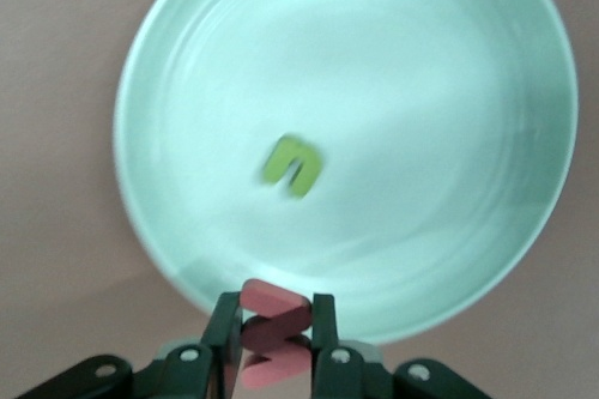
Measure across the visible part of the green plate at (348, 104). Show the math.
Actual size ≈ 19.6 cm
Opposite edges: (124, 66), (570, 154)
Size in pixels = √((570 - 124)² + (154 - 66)²) = 455 px
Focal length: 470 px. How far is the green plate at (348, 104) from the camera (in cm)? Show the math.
Distance = focal length × actual size / size in pixels = 470 × 19.6 / 455 = 20.2 cm
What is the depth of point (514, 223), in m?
0.226
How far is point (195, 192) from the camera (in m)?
0.211
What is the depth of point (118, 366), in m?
0.113
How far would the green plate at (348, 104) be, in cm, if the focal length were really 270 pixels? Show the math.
Distance = focal length × actual size / size in pixels = 270 × 19.6 / 455 = 11.6 cm
